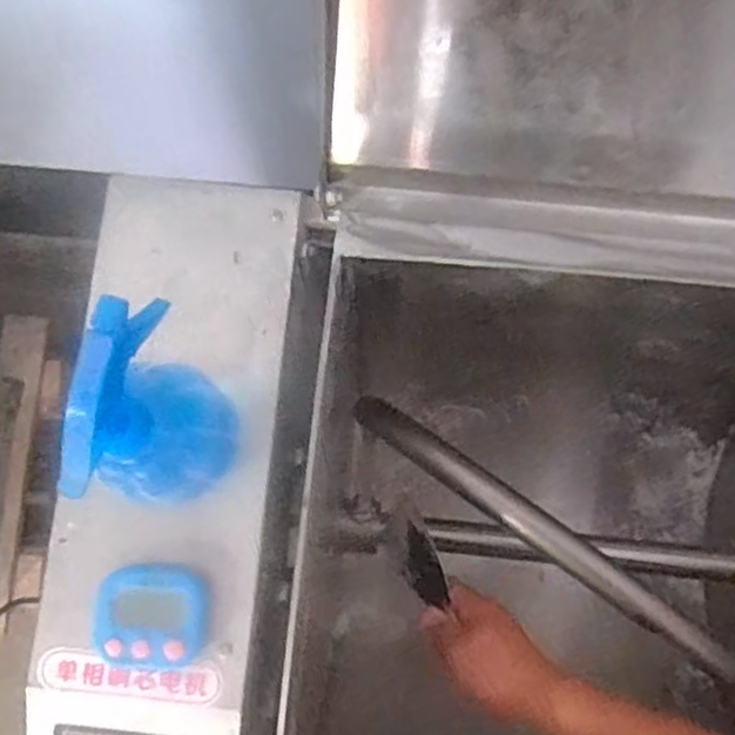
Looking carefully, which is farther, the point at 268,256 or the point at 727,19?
the point at 268,256

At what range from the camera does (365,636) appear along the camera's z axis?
2.963 ft

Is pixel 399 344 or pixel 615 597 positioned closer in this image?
pixel 615 597

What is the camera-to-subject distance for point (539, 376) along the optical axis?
0.88 metres

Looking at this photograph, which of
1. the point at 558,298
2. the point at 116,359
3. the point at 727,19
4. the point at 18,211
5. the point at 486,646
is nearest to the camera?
the point at 116,359

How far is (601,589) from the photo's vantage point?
590 millimetres

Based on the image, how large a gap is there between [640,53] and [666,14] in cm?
2.6

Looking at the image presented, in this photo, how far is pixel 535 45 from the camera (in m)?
0.48

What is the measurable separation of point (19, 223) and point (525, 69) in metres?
1.26

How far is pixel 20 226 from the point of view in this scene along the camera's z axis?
4.879 feet

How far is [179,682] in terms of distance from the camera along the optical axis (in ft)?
1.64

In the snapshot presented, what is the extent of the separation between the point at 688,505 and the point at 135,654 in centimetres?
71.1

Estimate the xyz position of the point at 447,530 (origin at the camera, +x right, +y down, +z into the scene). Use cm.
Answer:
(7.8, 15.8, 74.4)

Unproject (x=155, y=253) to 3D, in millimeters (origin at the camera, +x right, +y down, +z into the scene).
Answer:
(-150, -81, 544)

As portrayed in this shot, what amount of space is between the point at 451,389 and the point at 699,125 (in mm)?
439

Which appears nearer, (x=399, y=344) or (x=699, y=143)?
(x=699, y=143)

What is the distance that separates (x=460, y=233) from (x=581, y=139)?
0.335 feet

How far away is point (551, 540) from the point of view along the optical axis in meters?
0.60

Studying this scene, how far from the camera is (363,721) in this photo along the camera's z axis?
0.89 meters

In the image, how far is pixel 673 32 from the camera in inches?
18.40

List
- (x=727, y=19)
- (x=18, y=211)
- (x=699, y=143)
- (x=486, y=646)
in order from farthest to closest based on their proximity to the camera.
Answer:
(x=18, y=211)
(x=486, y=646)
(x=699, y=143)
(x=727, y=19)

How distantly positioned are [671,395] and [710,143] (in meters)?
0.41

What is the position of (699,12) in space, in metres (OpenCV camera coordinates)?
(0.198, -0.212, 0.458)
